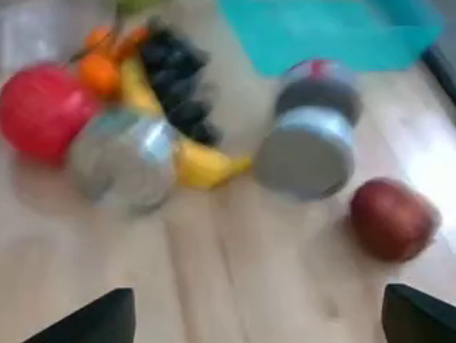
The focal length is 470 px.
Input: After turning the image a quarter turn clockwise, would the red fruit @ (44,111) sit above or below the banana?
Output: above
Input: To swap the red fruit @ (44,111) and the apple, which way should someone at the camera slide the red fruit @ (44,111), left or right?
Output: right
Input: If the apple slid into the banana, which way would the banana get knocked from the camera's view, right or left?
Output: left
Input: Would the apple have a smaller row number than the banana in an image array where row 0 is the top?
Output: no
